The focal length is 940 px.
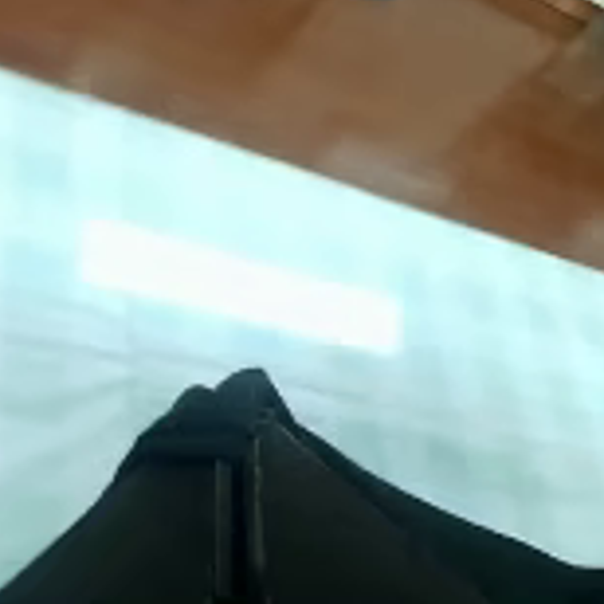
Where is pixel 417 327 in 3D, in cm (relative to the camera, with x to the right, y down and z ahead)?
(8.8, 1.9, 72.5)

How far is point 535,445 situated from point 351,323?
0.18m

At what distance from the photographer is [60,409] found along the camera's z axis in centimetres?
50.9

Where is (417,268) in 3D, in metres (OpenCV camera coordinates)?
(0.093, -0.027, 0.764)

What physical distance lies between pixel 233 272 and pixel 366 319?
113mm

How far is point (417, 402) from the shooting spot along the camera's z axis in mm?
680

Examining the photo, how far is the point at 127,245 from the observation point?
0.60 m

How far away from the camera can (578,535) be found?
706 mm

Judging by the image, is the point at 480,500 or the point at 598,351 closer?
the point at 480,500

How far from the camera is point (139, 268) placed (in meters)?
0.59

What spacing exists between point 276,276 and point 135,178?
0.392 ft

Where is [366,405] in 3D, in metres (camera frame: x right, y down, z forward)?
(0.044, 0.071, 0.647)

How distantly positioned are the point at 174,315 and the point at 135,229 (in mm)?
66

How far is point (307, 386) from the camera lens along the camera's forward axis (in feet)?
2.05

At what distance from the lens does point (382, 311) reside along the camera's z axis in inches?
27.97

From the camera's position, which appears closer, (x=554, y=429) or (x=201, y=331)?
(x=201, y=331)

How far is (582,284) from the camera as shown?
89.9 centimetres

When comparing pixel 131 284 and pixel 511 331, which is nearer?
pixel 131 284

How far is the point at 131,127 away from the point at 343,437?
0.26 m

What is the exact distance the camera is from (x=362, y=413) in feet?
2.10

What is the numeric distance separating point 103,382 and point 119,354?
0.02 m
